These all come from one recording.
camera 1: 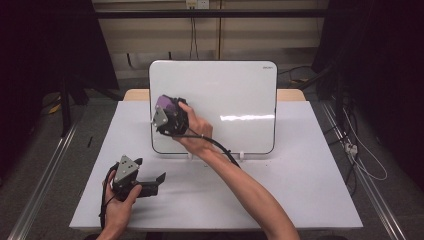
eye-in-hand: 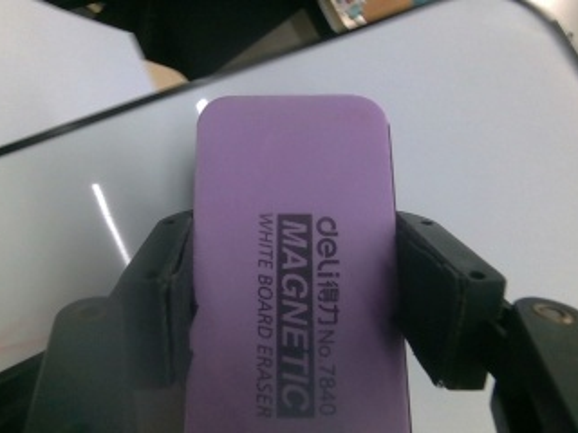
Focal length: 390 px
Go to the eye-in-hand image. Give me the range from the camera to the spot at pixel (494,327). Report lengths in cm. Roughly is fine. 7 cm
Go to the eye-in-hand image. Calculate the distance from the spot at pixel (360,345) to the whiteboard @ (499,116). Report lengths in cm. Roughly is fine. 11 cm
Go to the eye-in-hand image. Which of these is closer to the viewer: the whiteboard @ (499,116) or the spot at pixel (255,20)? The whiteboard @ (499,116)
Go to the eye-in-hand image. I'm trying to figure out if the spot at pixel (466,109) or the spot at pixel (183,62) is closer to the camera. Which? The spot at pixel (466,109)
